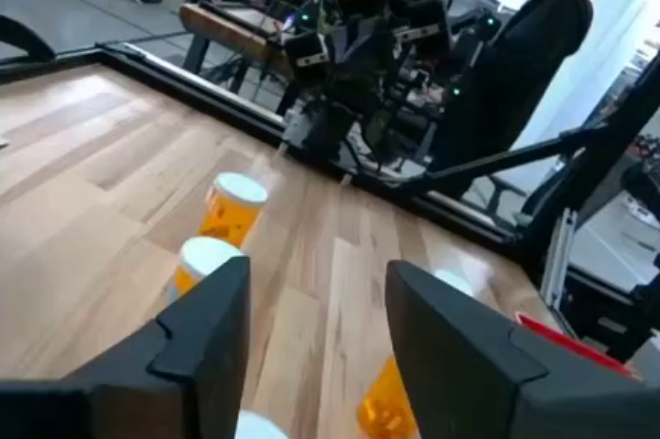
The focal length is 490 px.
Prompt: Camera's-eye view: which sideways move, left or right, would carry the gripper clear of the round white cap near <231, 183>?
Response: right

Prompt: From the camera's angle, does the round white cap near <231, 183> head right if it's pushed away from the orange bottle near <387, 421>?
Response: no

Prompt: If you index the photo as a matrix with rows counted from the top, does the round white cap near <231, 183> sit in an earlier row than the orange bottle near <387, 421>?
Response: yes

